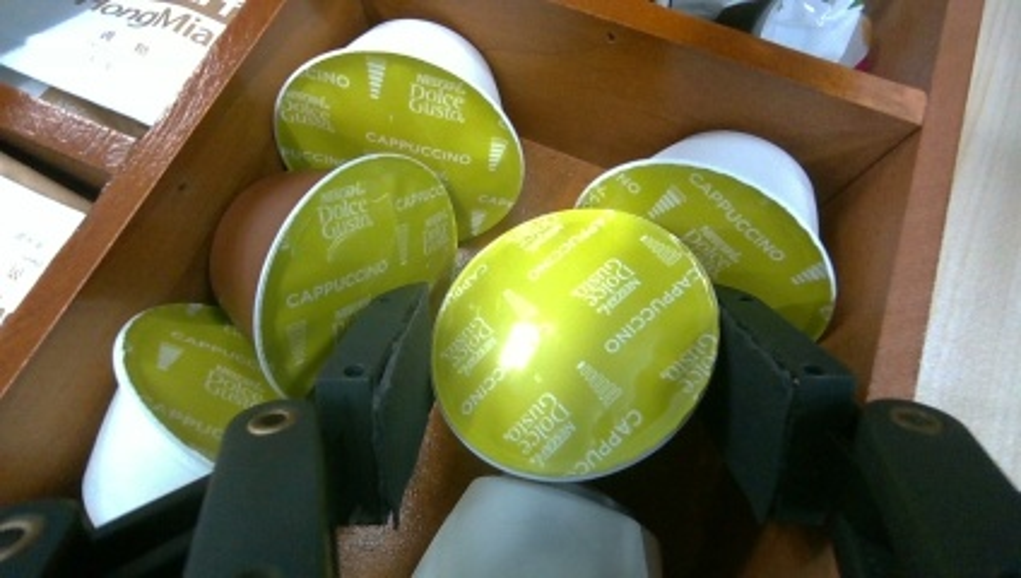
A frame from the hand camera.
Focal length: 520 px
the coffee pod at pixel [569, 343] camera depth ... 76 mm
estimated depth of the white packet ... 109 mm
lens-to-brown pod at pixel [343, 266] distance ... 93 mm
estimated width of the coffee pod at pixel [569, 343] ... 45 mm
